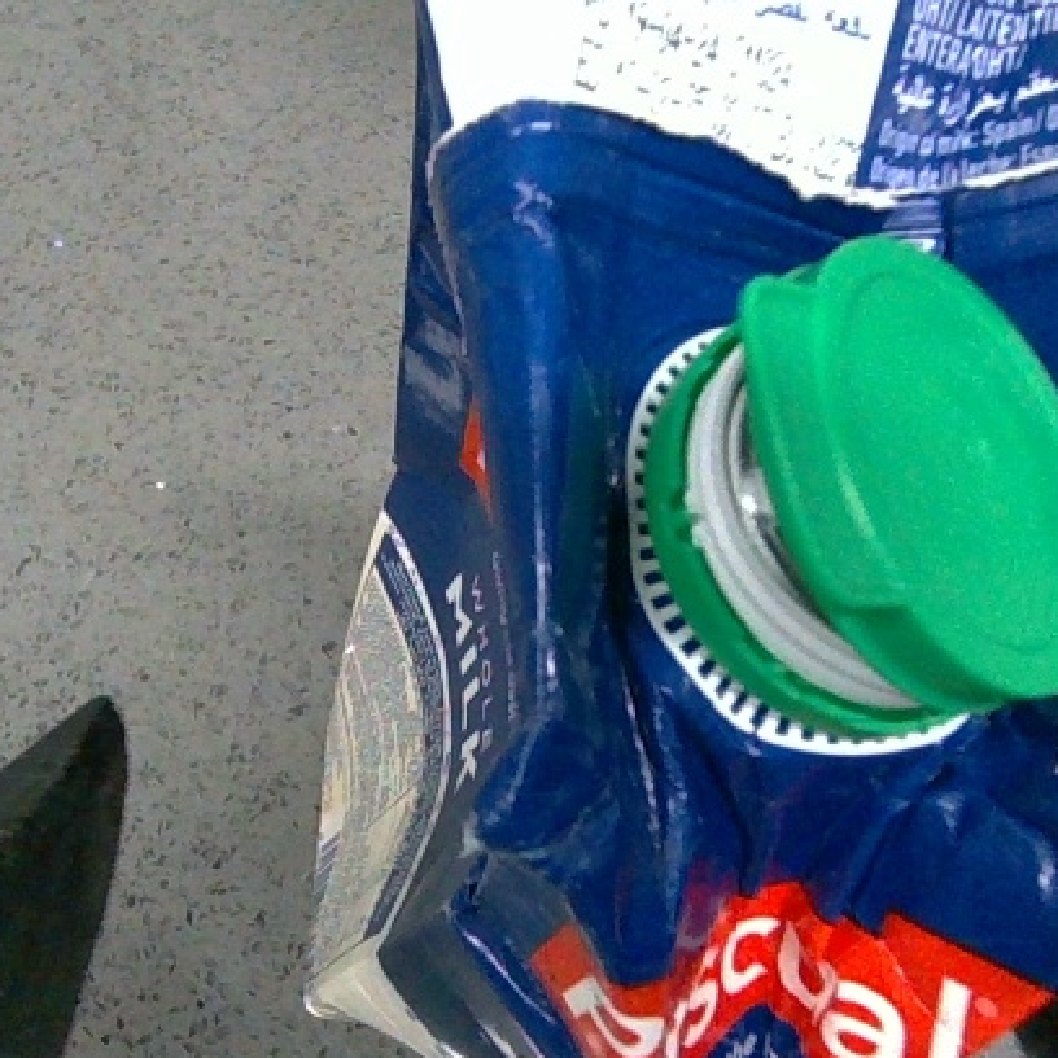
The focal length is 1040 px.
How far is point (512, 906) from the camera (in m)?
0.082
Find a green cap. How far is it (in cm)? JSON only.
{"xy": [919, 499], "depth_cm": 5.9}
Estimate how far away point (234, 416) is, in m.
0.298
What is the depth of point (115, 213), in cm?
33.3
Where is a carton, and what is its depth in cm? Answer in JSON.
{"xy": [763, 696], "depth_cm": 6.6}
